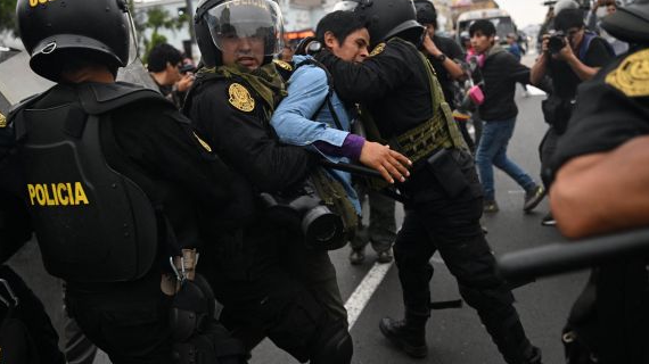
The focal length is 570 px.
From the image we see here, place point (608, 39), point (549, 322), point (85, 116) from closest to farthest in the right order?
point (85, 116), point (549, 322), point (608, 39)

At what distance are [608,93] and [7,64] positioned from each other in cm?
233

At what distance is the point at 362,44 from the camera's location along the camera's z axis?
8.10 ft

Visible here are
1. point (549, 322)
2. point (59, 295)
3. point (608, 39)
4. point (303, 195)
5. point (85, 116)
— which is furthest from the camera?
point (608, 39)

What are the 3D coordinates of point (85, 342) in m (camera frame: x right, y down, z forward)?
(-1.17, 0.79, 2.84)

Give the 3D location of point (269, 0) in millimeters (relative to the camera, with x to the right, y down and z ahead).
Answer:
(-214, -706, 2225)

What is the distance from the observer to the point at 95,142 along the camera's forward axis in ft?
5.26

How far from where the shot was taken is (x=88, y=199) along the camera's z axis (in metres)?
1.63

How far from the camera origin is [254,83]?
208 centimetres

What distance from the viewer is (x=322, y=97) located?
7.00 feet

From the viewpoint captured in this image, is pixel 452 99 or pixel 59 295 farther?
pixel 452 99

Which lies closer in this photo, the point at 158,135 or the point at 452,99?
the point at 158,135

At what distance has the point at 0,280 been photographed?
1814mm

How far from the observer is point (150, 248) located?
5.48ft

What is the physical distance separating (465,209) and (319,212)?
85 cm

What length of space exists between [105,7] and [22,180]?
61 cm

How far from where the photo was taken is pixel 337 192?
2.15 metres

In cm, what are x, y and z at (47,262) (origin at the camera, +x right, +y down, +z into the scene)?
(-87, 25, 183)

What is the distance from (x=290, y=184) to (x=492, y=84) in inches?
153

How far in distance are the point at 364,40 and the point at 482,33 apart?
331cm

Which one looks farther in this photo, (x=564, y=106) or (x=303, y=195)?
(x=564, y=106)

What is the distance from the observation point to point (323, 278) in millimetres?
2230

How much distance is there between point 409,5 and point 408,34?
14 cm
